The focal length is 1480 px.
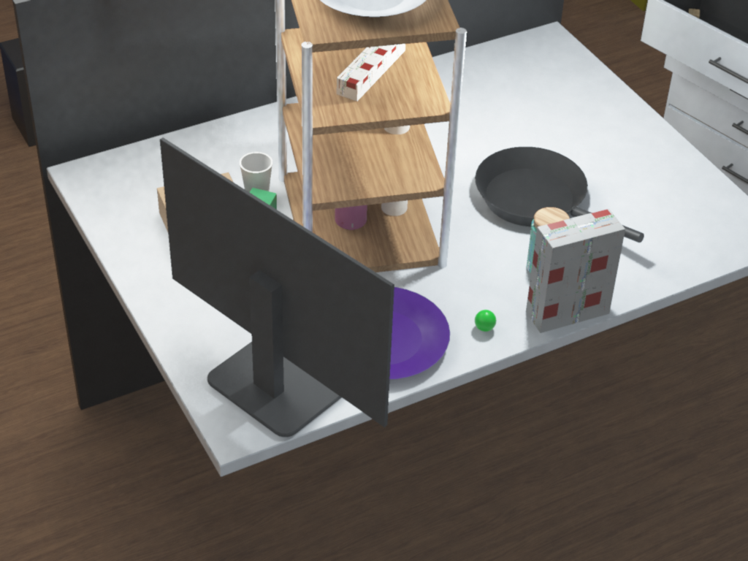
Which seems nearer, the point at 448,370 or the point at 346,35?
the point at 346,35

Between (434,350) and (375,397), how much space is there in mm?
317

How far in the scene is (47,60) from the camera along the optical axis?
302.4 cm

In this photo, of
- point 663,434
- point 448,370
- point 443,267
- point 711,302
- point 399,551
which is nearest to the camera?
point 448,370

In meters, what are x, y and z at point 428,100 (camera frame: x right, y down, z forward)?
(0.102, -0.338, 2.770)

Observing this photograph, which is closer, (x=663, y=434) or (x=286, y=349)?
(x=286, y=349)

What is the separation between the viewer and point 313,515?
3.502 m

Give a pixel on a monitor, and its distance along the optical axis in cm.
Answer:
(279,300), 255.7 cm

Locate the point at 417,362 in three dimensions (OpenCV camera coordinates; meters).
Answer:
(0.082, 0.155, 2.785)

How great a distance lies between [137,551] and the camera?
3.413m

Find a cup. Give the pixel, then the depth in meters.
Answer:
(256, 171), 3.134 meters

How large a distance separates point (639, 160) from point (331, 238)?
0.739 metres

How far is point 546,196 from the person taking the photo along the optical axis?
3.165 m

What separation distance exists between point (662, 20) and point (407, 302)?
1.357 m

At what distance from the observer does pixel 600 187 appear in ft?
10.491

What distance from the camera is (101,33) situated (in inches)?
119.91

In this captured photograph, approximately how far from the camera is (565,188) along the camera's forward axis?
318.5cm

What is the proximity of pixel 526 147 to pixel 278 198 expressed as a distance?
55.3cm

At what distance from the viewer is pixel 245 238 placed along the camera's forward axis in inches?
100.30
